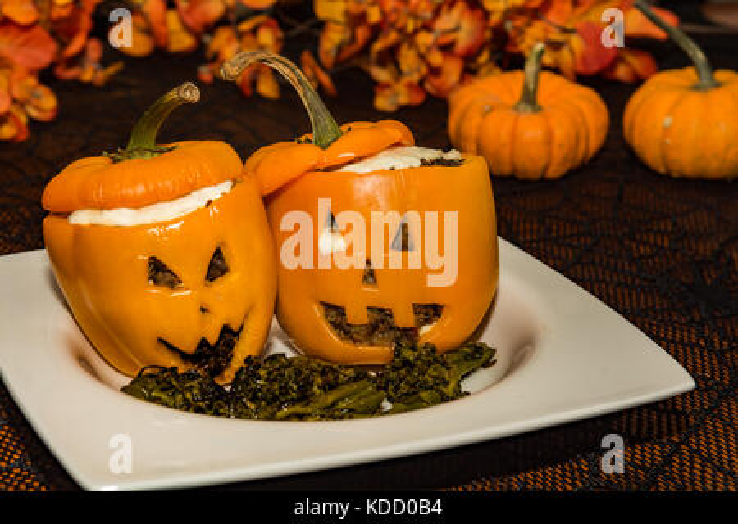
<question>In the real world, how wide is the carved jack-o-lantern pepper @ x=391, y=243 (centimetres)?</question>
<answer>8.6 cm, roughly.</answer>
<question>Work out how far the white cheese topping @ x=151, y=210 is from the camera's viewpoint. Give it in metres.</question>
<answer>It's about 0.457 m away.</answer>
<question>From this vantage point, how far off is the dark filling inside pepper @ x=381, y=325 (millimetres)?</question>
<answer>It's 491 mm away.</answer>
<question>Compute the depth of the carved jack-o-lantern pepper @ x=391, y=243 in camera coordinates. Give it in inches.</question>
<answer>Roughly 18.8 in from the viewpoint.</answer>
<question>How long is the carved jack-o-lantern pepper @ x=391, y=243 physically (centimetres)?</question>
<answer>Best guess, 12.5 cm.</answer>
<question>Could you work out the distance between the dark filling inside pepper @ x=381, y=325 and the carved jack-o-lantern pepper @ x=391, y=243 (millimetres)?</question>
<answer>Approximately 32 mm.</answer>
